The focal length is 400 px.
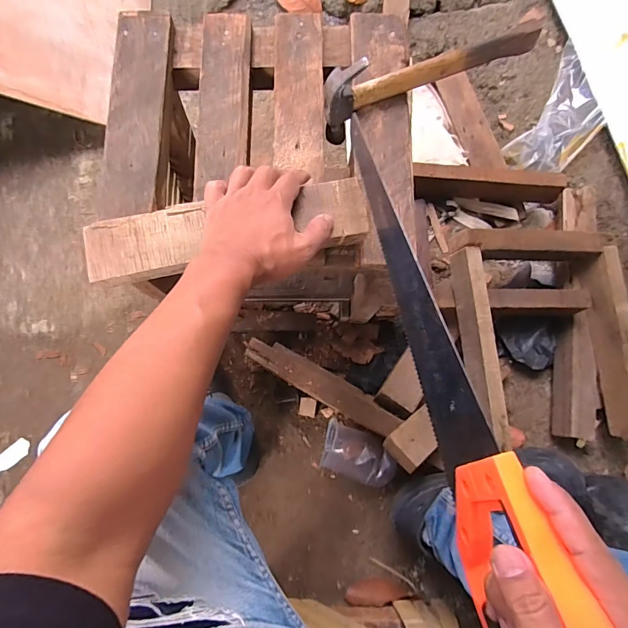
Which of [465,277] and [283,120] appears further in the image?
[465,277]

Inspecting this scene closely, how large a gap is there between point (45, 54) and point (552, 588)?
1.101m

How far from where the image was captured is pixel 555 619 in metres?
0.204

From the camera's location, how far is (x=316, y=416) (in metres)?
0.790

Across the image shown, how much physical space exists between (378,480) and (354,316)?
29.4cm

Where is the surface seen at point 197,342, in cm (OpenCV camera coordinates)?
(-7.9, 2.0, 27.0)

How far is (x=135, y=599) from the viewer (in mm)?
272

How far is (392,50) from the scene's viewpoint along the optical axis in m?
0.472

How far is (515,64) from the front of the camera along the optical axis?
3.025ft

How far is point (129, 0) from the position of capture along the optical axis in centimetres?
90.7

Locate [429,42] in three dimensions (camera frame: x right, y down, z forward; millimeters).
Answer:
(259, -614, 933)

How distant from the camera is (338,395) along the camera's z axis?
27.04 inches

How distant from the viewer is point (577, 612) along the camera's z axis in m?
0.208

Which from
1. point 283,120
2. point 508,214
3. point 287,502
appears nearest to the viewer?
point 283,120

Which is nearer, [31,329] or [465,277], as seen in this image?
[465,277]

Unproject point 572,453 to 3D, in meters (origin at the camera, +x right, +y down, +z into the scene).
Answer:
(0.481, 0.262, 0.774)

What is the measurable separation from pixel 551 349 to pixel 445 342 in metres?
0.594

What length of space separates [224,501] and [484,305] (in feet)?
1.640

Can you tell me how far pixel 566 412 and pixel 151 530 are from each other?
74.6 cm

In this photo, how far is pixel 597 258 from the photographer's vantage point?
75.1cm

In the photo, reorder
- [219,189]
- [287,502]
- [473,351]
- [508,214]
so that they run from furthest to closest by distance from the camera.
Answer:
[508,214] → [287,502] → [473,351] → [219,189]

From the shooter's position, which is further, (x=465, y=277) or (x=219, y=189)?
(x=465, y=277)

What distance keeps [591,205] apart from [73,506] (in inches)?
37.97
